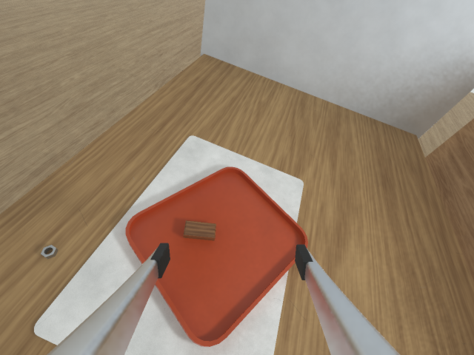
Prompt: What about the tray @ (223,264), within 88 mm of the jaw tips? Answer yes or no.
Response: No.

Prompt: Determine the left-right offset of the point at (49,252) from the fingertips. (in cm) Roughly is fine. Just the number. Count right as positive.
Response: -22

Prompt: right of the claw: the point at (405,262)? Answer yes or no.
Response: Yes.

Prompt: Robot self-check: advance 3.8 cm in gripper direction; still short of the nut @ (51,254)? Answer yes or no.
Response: Yes.

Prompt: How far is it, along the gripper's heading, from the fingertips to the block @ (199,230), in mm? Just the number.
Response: 117

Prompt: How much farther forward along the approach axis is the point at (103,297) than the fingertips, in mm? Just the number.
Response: 43

